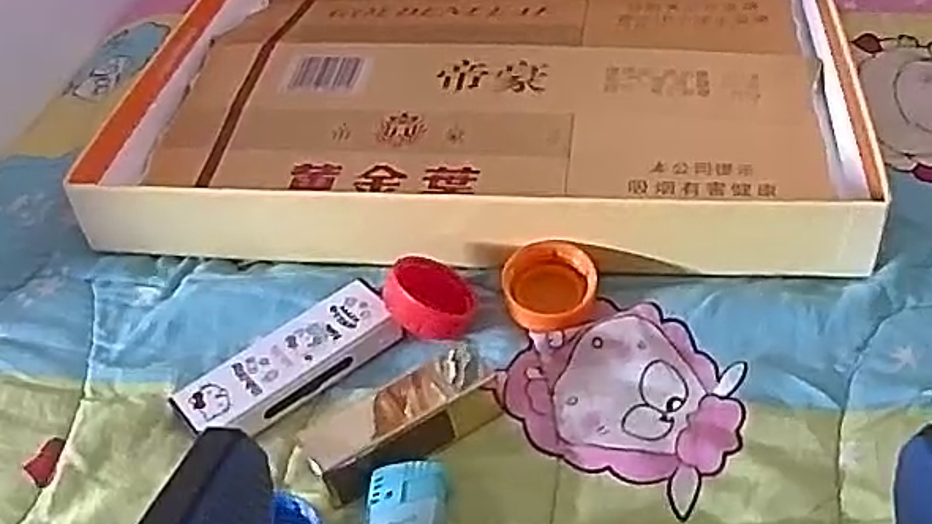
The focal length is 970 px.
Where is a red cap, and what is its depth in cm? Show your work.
Location: (428, 297)
Opposite edges: (385, 277), (471, 320)
Size in pixels = √((471 - 385)² + (320 - 277)²) = 96 px
True size ≈ 3.1 cm
Depth = focal length · true size / size in pixels = 970 · 3.1 / 96 = 31.3 cm
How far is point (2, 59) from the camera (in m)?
0.408
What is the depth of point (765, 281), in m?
0.330
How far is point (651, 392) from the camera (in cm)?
29.5
